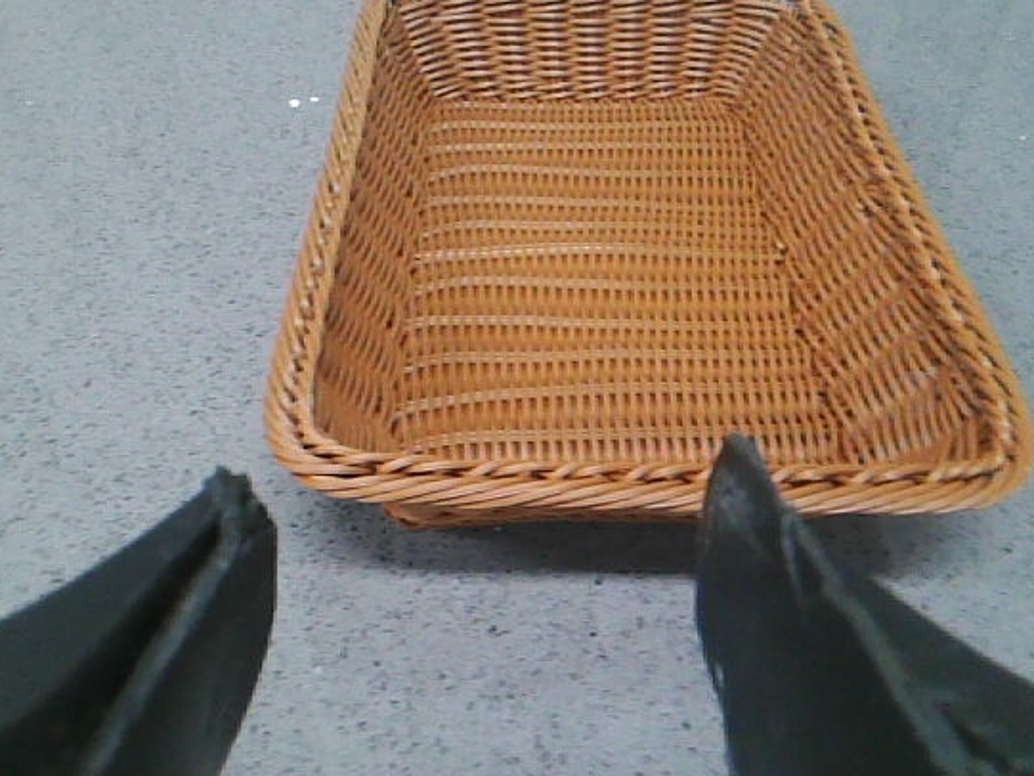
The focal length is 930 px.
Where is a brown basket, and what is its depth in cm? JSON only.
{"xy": [624, 226], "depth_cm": 44.2}
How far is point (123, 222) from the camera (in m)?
0.461
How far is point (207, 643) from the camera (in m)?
0.089
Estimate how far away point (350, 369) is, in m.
0.343
